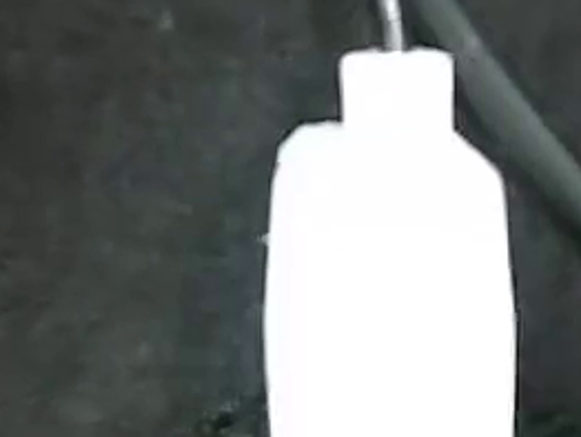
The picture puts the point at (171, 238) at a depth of 0.109m.
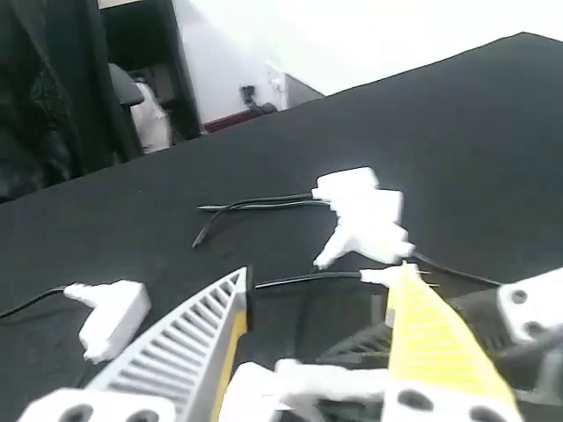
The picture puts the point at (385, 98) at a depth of 0.541m.
